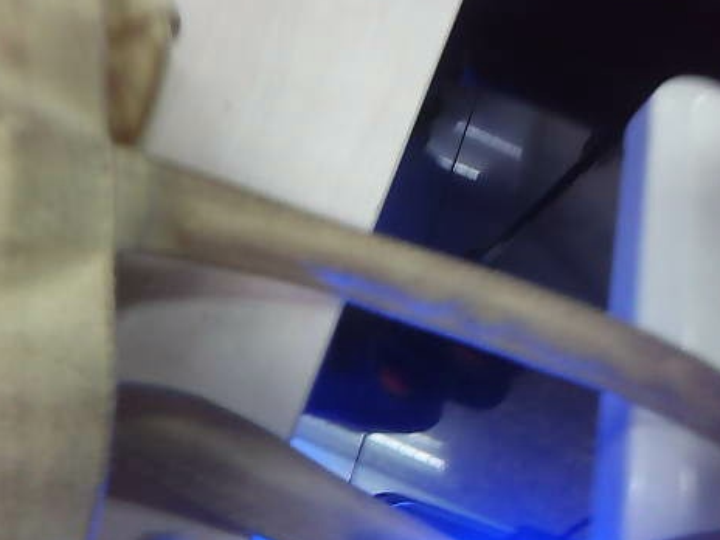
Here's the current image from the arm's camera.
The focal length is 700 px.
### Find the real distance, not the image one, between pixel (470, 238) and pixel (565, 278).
Going straight from pixel (470, 238) to pixel (565, 278) covers 16.3 centimetres.

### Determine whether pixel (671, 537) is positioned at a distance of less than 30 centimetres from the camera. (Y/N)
Y

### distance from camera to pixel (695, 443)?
Pixel (695, 443) lies at roughly 25.2 centimetres from the camera.

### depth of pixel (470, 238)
Pixel (470, 238) appears at a camera distance of 118.1 centimetres.

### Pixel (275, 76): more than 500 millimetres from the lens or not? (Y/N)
N

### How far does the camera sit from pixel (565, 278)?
Relative to the camera, pixel (565, 278) sits at a depth of 112.7 centimetres.

